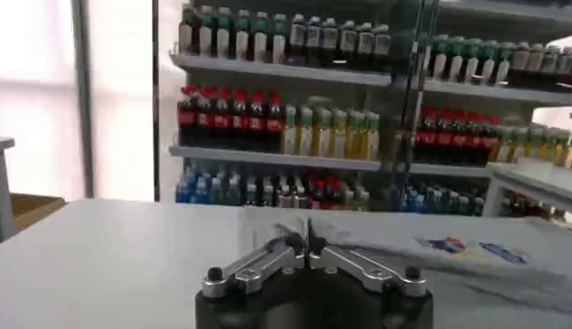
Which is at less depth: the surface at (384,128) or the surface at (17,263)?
The surface at (17,263)
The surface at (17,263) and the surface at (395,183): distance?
3.8 feet
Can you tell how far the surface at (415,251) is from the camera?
1.3 feet
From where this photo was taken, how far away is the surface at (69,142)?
5.9 feet
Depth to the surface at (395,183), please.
4.0 feet
